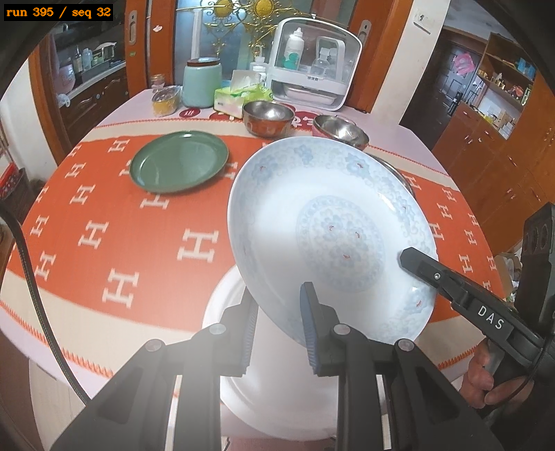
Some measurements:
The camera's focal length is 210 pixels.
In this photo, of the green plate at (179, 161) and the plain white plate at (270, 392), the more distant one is the green plate.
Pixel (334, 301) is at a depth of 13 centimeters.
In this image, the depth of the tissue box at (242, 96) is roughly 42 centimeters.
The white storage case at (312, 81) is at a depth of 50 centimeters.
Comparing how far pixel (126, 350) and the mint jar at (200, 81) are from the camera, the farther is the mint jar at (200, 81).
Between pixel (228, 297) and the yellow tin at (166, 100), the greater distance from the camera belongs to the yellow tin at (166, 100).
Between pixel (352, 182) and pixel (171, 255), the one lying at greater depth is pixel (171, 255).
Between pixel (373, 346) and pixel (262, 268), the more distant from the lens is pixel (262, 268).
